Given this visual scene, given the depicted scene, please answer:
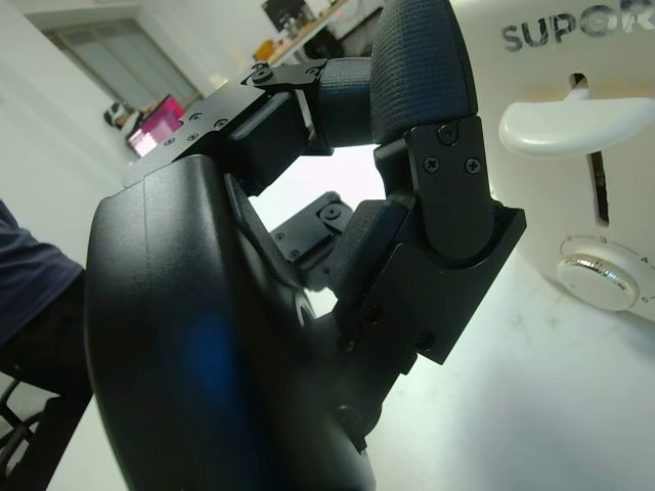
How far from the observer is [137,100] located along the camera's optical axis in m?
2.505

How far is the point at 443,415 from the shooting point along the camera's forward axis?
0.164 meters

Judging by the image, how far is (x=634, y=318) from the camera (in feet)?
0.459

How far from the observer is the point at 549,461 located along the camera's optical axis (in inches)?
4.98

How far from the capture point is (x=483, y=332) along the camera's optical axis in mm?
179

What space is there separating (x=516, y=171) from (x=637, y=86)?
0.198ft

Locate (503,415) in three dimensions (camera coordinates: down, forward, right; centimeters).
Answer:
(8.8, 14.8, 9.0)

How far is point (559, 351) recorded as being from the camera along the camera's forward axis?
0.151 m

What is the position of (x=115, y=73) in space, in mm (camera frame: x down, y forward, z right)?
(-1336, 2450, -1663)

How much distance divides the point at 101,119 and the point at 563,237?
2700 mm

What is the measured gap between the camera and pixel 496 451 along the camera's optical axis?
0.460 ft

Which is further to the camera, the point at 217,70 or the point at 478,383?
the point at 217,70

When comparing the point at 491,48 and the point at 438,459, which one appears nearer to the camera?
the point at 491,48

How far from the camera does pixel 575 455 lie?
122 mm

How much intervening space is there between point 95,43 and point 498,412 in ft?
11.054

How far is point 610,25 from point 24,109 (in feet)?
8.424

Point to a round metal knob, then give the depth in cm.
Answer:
(603,276), 11.6 cm

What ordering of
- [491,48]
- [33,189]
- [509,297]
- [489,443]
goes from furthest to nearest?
1. [33,189]
2. [509,297]
3. [489,443]
4. [491,48]
